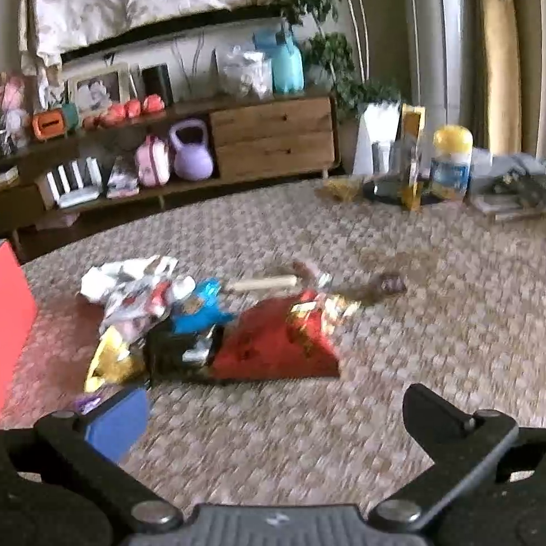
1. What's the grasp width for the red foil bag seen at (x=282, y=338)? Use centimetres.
About 9.2cm across.
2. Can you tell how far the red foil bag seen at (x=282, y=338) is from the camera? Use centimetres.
It's about 33.1cm away.
